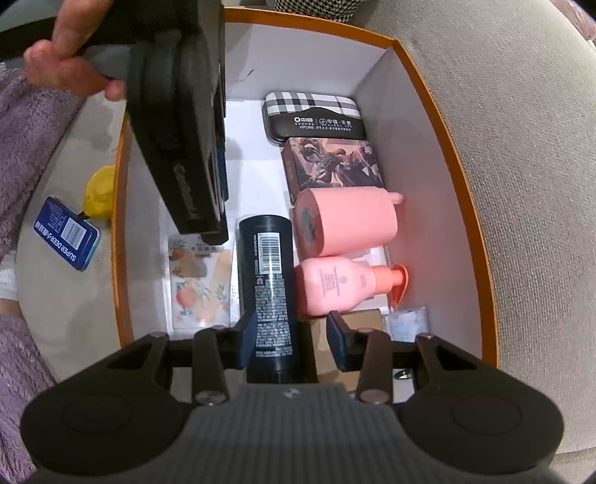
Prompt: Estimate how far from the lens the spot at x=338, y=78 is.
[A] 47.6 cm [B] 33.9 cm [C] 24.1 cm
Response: [C] 24.1 cm

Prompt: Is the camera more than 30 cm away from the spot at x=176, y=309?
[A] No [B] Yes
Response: [A] No

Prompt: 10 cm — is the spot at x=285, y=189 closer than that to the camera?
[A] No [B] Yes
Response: [A] No

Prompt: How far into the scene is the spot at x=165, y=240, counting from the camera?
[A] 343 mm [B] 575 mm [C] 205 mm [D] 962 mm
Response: [C] 205 mm

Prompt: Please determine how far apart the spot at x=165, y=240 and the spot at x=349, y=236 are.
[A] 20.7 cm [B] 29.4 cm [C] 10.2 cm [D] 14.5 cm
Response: [D] 14.5 cm

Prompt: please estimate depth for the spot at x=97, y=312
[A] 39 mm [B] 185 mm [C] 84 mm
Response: [B] 185 mm

